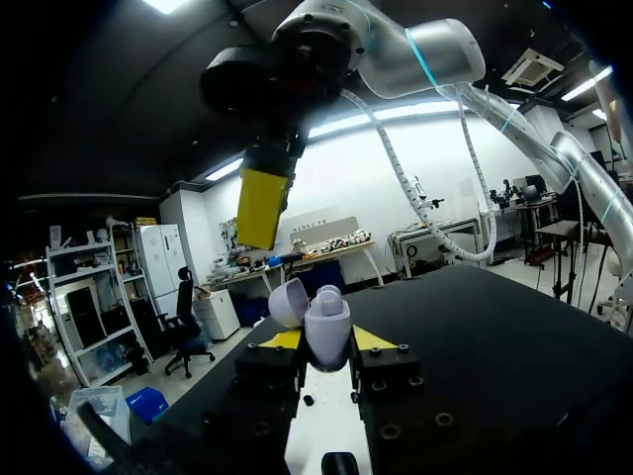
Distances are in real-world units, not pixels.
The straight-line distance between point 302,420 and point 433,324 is 0.3 metres.
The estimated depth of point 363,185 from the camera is 3.0 metres.
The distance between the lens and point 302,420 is 0.2 metres.
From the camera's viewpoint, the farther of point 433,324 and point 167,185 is point 167,185.
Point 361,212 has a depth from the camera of 3.0 metres.
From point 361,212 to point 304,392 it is 2.9 metres.
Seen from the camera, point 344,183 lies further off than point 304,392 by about 2.8 metres.
